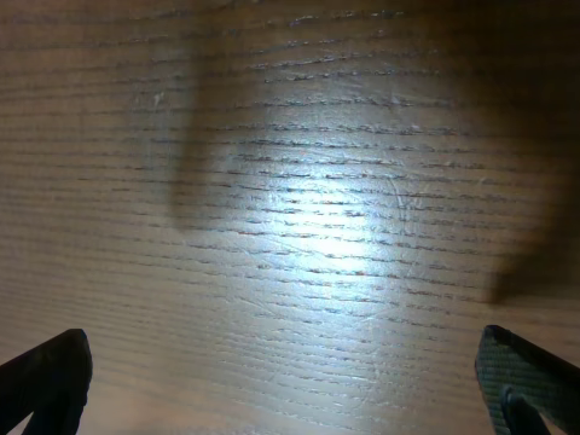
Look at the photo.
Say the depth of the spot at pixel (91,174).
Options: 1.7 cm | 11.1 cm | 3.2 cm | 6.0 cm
11.1 cm
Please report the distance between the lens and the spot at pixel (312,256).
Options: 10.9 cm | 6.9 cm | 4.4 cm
10.9 cm
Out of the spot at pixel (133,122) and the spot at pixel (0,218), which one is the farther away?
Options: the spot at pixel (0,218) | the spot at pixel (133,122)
the spot at pixel (0,218)
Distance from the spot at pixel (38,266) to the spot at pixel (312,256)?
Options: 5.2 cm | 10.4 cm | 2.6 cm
10.4 cm
